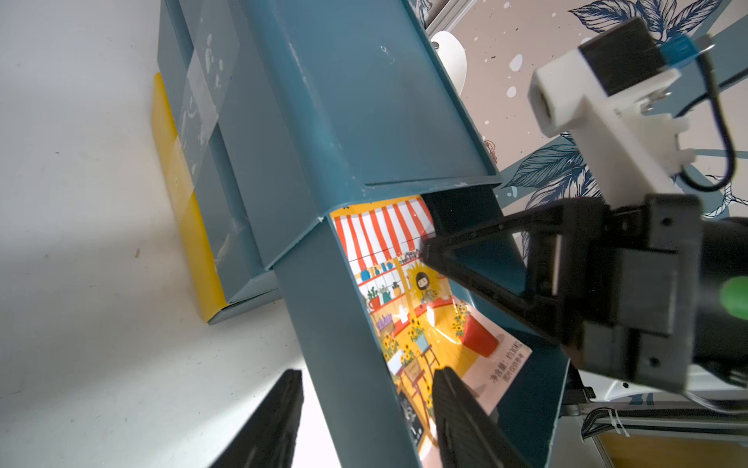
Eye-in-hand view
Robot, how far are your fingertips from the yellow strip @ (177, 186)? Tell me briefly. About 22.8cm straight-line.
